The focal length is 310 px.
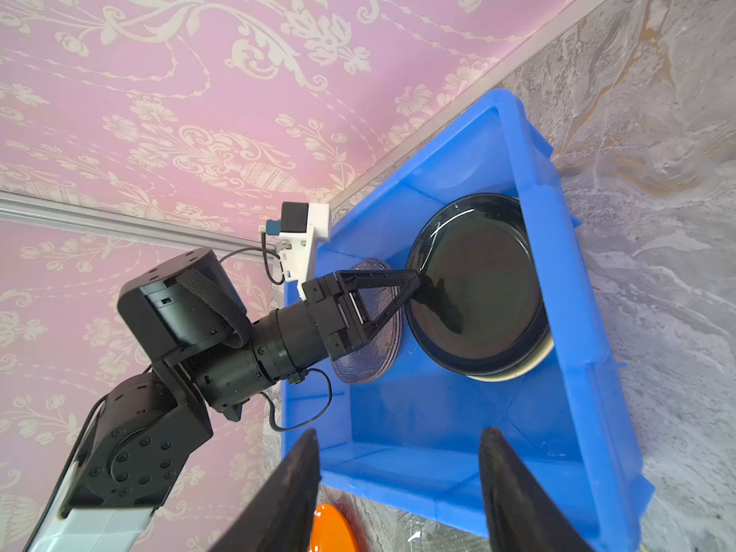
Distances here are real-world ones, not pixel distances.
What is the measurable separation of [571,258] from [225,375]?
0.261m

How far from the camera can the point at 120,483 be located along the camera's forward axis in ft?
0.759

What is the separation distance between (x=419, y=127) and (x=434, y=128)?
51 mm

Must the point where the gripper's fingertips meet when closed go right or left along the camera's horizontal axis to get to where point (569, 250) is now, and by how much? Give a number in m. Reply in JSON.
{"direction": "right", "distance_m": 0.093}

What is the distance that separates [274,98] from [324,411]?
0.373 m

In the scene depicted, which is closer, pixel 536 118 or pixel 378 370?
pixel 536 118

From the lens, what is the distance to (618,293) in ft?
0.666

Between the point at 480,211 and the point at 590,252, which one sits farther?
the point at 480,211

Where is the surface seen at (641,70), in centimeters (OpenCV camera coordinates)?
(20.1, -14.1, 20.5)

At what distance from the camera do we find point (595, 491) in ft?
0.414

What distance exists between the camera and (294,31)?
30.9 centimetres

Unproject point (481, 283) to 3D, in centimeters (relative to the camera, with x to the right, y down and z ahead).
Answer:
(9.9, 0.6, 25.9)

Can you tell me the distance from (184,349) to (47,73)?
0.357 meters

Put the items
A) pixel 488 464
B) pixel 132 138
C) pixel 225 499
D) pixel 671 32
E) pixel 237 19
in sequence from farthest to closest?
pixel 225 499
pixel 132 138
pixel 237 19
pixel 671 32
pixel 488 464

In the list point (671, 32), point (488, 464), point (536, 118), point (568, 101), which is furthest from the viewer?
point (536, 118)

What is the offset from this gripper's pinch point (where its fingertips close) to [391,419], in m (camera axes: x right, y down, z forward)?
(0.022, 0.112, 0.278)

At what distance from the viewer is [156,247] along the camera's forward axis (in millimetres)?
745

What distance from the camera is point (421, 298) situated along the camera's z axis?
0.310m

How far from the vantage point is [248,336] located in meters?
0.273

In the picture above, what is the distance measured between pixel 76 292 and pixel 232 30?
606 mm

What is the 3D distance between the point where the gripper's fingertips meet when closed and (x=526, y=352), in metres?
0.165

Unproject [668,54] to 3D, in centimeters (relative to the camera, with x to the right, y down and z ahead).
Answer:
(20.9, -14.5, 19.3)

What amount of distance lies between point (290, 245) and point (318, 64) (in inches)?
7.58

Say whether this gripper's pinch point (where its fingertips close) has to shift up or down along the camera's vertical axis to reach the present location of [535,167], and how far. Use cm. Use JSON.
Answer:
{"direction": "up", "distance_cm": 10.7}

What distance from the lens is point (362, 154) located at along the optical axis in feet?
1.606

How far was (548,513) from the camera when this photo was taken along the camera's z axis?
6.0cm

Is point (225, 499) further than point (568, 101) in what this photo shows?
Yes
